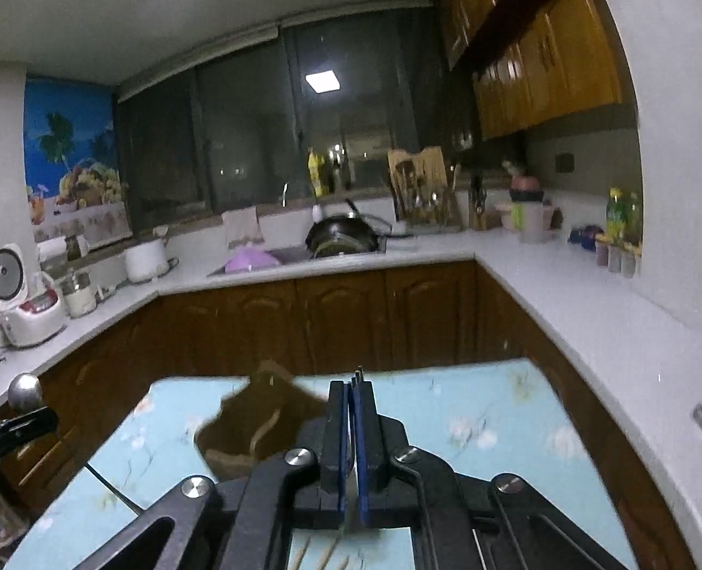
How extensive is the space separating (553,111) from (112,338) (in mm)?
1665

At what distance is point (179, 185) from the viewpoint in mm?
1761

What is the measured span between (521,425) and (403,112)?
1.631 meters

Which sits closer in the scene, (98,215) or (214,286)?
(214,286)

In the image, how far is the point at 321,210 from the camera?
1529 millimetres

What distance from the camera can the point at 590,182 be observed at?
3.248ft

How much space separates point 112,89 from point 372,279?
2232 millimetres

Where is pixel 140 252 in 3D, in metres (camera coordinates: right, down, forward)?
(-1.068, -0.180, 1.449)

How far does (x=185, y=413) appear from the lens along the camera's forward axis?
48.9 centimetres

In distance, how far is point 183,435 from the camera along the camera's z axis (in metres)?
0.437

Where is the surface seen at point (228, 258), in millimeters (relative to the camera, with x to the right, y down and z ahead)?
(-627, -139, 1627)

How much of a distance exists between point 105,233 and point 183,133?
30.53 inches

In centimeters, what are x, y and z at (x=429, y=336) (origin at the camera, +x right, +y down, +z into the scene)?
(29.5, 19.1, 121.1)

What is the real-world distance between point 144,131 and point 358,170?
1426mm

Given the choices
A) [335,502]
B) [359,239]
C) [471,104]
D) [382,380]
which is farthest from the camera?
[471,104]

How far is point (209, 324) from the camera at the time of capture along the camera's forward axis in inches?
51.42

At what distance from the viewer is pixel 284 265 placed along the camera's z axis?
127.9 centimetres

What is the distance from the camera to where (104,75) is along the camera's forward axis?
1343 mm

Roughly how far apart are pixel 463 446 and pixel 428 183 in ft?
4.048

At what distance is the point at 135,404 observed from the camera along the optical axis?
105.4cm

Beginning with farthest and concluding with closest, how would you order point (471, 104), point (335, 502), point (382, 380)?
1. point (471, 104)
2. point (382, 380)
3. point (335, 502)

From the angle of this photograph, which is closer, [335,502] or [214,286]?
[335,502]

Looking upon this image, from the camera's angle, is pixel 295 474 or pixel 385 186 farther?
pixel 385 186
